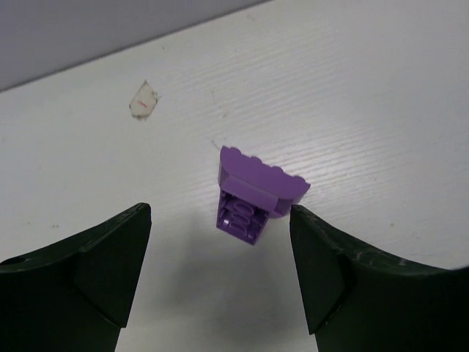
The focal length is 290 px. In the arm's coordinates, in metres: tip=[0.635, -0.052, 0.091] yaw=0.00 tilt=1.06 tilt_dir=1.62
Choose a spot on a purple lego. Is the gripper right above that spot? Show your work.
Purple lego: pixel (258, 192)
Going straight down, the gripper lands at: (228, 215)
Gap right in the picture ≈ 0.020 m
Gap up in the picture ≈ 0.013 m
Picture right, in the arm's axes = (cos(yaw), sin(yaw)) = (cos(0.00), sin(0.00)) = (1.000, 0.000)
Picture up, in the arm's axes = (-sin(yaw), cos(yaw)) = (0.000, 1.000)
Move = gap right × picture right + gap up × picture up = 0.020 × (1.000, 0.000) + 0.013 × (0.000, 1.000) = (0.020, 0.013) m
New position = tip + move = (0.635, -0.052) + (0.020, 0.013) = (0.655, -0.039) m
Distance to move = √(0.020² + 0.013²) = 0.024 m
Lined up (within 0.02 m)? 0.024 ≥ 0.02, so no
